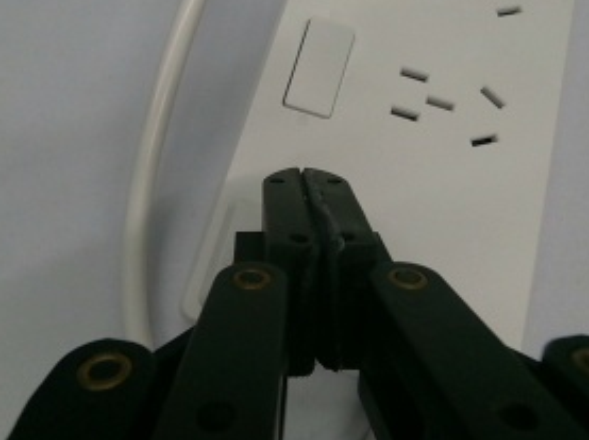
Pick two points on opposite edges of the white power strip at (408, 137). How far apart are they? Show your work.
Real span ≈ 8.5 cm
Opposite edges: (250, 114), (549, 158)
Span in the image = √((549 − 250)² + (158 − 114)²) = 302 px
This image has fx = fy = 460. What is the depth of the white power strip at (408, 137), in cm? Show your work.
Depth = focal length × real span ÷ span in the image = 460 × 8.5 ÷ 302 = 12.9 cm
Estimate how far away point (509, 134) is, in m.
0.129
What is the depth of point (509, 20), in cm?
13.9
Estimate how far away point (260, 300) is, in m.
0.069
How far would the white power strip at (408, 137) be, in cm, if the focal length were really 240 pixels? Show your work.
Depth = focal length × real span ÷ span in the image = 240 × 8.5 ÷ 302 = 6.8 cm
